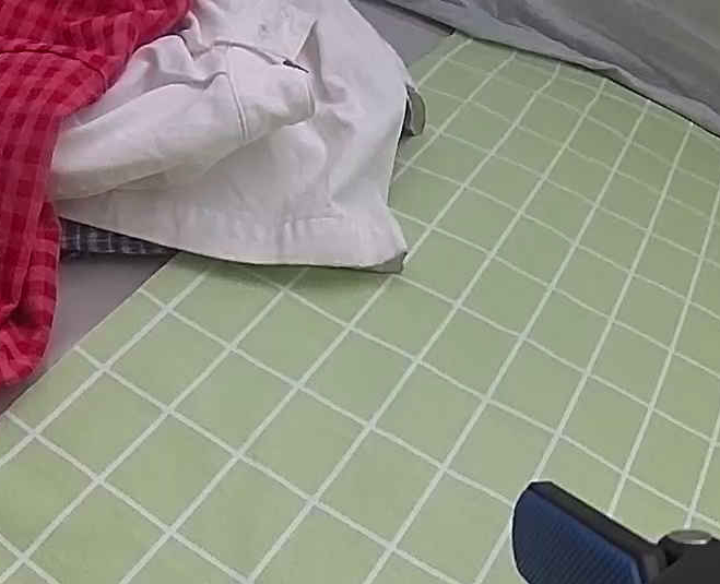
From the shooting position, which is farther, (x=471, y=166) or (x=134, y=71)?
(x=471, y=166)

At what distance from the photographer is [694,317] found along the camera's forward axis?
45.9 centimetres

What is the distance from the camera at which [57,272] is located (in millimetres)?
370

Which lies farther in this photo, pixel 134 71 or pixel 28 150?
pixel 134 71

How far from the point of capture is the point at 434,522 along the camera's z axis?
33.8 cm

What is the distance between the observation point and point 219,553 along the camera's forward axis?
31.1cm

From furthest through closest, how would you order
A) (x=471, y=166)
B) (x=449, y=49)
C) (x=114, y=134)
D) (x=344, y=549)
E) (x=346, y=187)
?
(x=449, y=49)
(x=471, y=166)
(x=346, y=187)
(x=114, y=134)
(x=344, y=549)

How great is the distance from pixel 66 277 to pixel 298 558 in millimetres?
192

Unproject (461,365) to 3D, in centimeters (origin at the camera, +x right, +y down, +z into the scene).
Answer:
(5.1, 3.6, 40.4)

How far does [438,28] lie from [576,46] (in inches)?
4.65

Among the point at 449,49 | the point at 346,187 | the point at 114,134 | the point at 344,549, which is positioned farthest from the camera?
the point at 449,49

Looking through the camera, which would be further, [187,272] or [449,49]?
[449,49]

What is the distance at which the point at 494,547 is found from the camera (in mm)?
333

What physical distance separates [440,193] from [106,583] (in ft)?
1.013

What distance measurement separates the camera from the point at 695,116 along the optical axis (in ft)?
2.022

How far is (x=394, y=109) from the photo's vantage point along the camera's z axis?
47.2 cm

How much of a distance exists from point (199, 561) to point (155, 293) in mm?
150

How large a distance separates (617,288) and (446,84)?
21.9 centimetres

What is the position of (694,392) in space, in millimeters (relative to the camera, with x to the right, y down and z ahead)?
(183, 54, 415)

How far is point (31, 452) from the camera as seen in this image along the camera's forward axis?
0.327 meters

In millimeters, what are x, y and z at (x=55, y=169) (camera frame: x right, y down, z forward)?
(-147, -60, 372)

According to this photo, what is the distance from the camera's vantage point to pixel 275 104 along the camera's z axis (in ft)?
1.303

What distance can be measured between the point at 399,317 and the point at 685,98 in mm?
369
